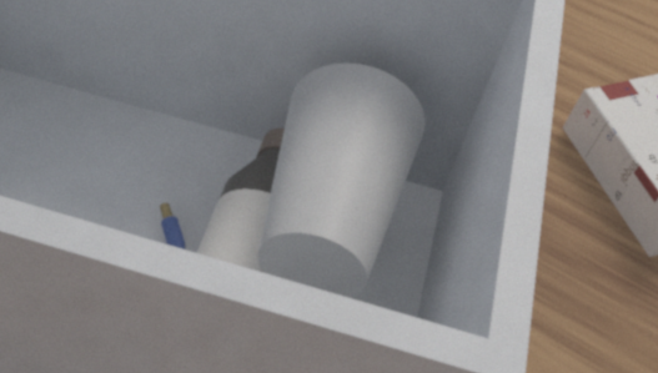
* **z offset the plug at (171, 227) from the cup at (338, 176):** 8 centimeters.
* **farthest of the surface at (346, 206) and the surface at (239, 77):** The surface at (239, 77).
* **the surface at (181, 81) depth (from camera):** 45 centimeters.
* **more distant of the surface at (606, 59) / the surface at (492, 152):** The surface at (606, 59).
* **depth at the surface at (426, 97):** 42 centimeters.
